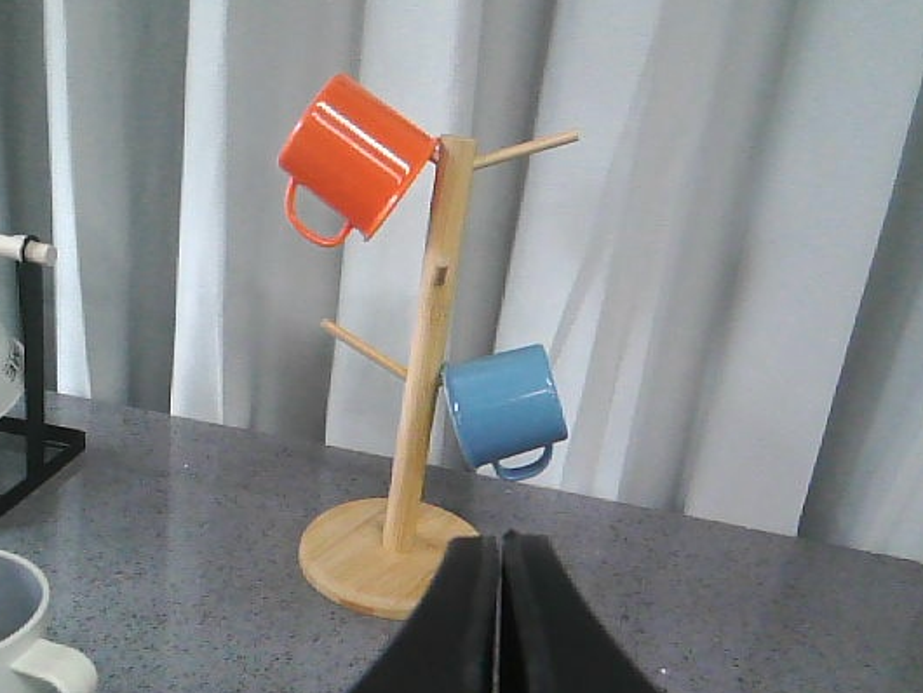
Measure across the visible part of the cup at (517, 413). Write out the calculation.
True span: about 6.8 cm
Opposite edges: (455, 429), (560, 403)
Span in the image = sqrt((560 - 455)^2 + (429 - 403)^2) = 108 px
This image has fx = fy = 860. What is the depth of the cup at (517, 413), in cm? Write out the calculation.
Depth = focal length * true span / span in the image = 860 * 6.8 / 108 = 54.1 cm
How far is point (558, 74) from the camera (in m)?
0.62
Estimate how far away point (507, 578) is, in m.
0.10
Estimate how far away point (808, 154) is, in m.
0.61
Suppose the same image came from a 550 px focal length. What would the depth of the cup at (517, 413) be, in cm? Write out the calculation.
Depth = focal length * true span / span in the image = 550 * 6.8 / 108 = 34.6 cm
